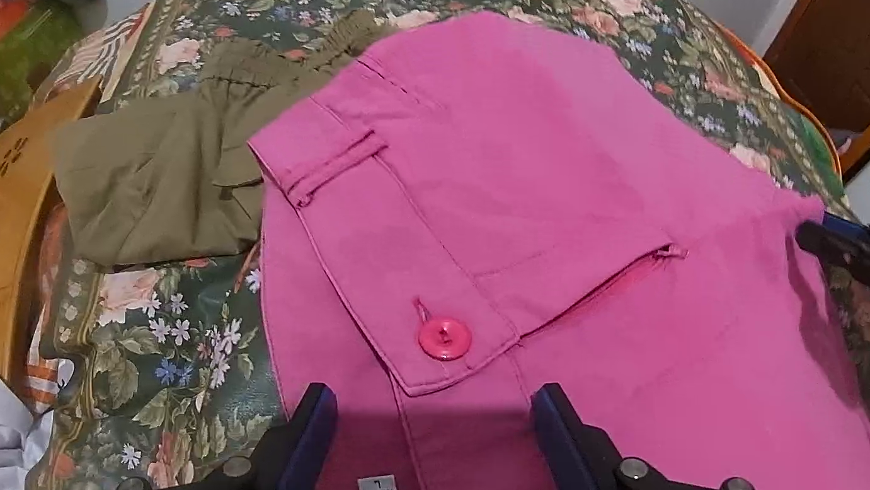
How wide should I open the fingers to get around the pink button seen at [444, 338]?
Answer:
1.7 cm.
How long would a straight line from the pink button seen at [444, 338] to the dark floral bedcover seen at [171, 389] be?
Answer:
17.2 cm.
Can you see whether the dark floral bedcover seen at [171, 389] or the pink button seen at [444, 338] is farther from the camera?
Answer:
The dark floral bedcover.
